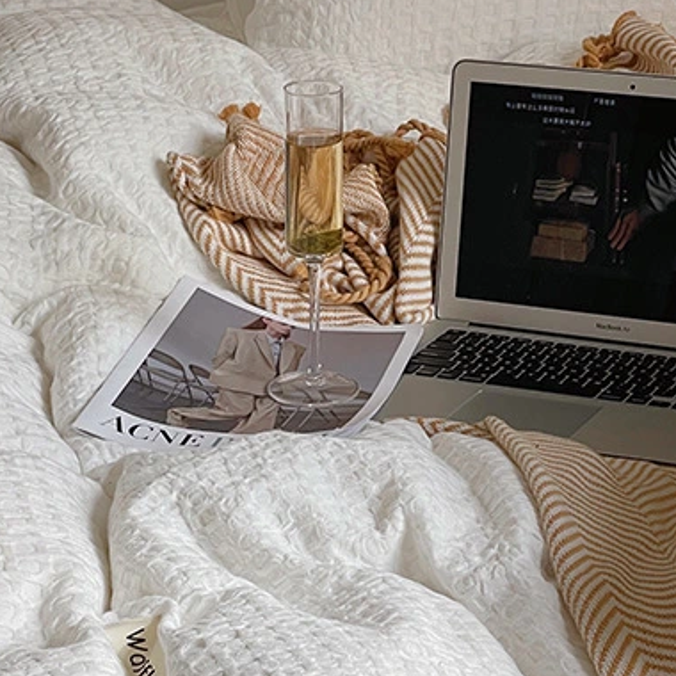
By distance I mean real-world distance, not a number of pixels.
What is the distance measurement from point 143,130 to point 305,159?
0.97 ft

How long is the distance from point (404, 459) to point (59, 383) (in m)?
0.32

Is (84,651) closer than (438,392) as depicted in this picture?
Yes

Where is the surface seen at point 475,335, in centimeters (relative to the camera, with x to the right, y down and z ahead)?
(12, 0, 147)

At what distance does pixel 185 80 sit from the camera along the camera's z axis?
173cm

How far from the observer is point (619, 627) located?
0.96 metres

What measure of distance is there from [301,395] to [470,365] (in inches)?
6.0

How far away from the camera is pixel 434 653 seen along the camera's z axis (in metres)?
0.91

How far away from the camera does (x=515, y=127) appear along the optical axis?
4.93 feet

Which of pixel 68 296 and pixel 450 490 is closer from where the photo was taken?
pixel 450 490

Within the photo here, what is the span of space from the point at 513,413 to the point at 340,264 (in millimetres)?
279

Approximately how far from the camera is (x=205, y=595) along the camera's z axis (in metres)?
0.98

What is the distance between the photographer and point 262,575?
102 cm

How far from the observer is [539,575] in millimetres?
1010

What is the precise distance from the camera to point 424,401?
135 cm

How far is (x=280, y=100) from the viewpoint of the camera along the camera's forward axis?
1.73 m

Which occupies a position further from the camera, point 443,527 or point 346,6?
point 346,6

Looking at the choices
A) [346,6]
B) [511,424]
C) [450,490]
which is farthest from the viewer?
[346,6]

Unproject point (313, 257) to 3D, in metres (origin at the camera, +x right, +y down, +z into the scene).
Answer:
(-0.02, -0.06, 1.38)

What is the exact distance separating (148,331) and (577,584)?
0.51 metres

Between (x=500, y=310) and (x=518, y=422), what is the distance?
0.22 m

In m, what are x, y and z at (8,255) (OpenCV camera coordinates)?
(-0.27, -0.07, 1.44)

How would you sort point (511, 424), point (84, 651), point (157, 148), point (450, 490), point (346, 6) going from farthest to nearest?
point (346, 6) → point (157, 148) → point (511, 424) → point (450, 490) → point (84, 651)
